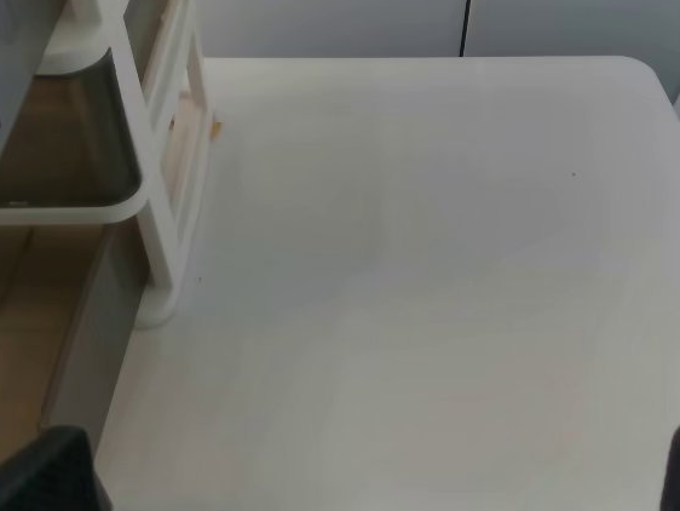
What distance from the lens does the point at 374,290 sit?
0.47 meters

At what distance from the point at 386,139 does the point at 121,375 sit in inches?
10.32

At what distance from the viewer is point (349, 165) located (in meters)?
0.54

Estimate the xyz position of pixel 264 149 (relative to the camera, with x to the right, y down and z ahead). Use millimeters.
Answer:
(-56, -79, 550)

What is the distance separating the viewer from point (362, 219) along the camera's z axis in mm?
508

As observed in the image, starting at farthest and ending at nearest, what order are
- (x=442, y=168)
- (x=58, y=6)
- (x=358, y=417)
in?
1. (x=442, y=168)
2. (x=358, y=417)
3. (x=58, y=6)

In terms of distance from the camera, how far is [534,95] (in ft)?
1.98

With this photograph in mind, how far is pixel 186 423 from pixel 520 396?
0.19 metres

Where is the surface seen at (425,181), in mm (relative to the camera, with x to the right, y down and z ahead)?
(62, -54, 535)

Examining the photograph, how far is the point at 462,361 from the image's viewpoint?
0.44 metres

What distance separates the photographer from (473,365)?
0.44 m

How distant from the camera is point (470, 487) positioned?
0.39 metres

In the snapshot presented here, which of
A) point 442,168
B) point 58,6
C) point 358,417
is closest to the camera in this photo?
point 58,6

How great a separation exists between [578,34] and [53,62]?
0.57 meters

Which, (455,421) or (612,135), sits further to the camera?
(612,135)

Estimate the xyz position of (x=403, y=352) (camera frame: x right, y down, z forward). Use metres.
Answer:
(0.038, 0.059, 0.441)

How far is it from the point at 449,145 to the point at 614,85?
0.546 ft

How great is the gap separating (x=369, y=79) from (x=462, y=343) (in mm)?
261

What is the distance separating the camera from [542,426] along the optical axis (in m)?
0.41

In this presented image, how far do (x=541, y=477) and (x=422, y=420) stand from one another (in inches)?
2.72

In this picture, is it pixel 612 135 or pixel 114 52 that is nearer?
pixel 114 52

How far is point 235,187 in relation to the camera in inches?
20.61

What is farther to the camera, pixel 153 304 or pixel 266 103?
pixel 266 103
